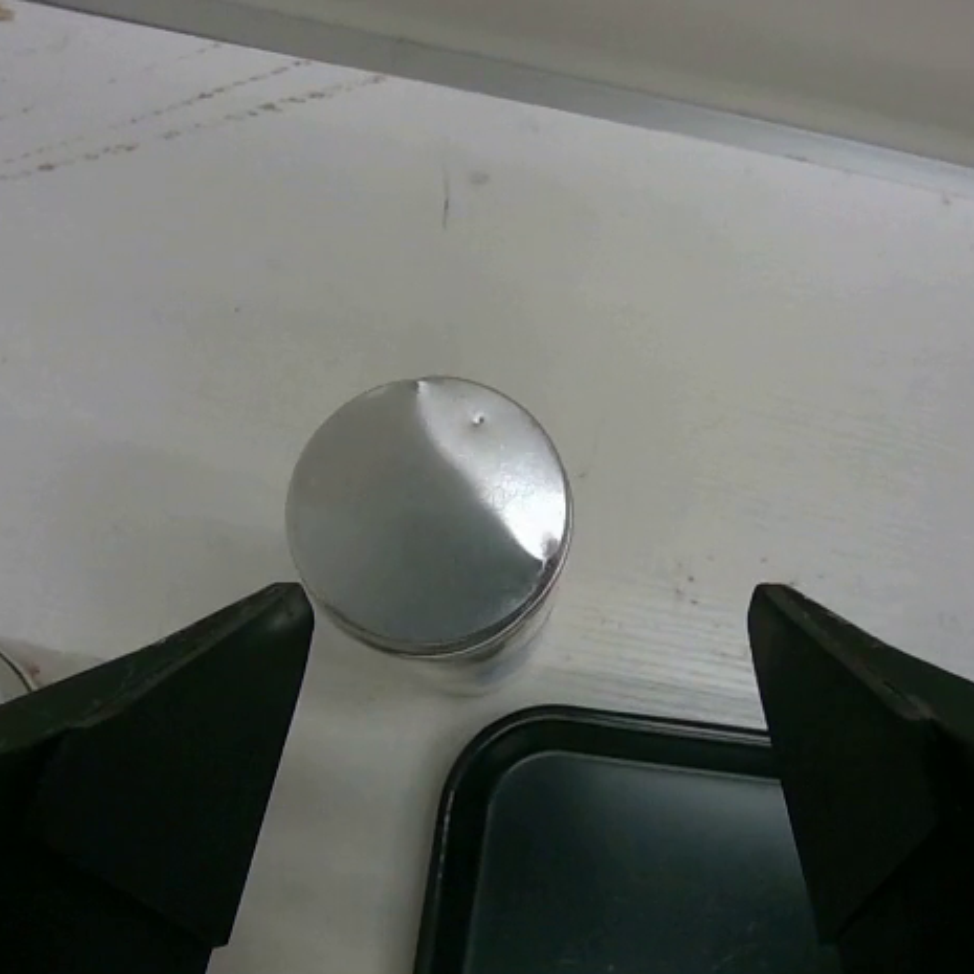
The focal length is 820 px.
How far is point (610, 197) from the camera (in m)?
0.36
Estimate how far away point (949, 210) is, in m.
0.37
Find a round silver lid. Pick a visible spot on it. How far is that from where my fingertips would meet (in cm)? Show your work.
Where the fingertips would meet: pixel (526, 605), depth ≈ 14.9 cm
Round silver lid: pixel (430, 497), depth ≈ 16.6 cm
Ahead = object depth − fingertip depth = 16.6 − 14.9 = 1.7 cm
Right of the fingertips ≈ -2.0 cm
Down from the fingertips ≈ -2.0 cm
Straight-line distance = √(ahead² + right² + down²) = √(1.7² + (-2.0)² + (-2.0)²) = 3.3 cm
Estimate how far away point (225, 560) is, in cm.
31.0
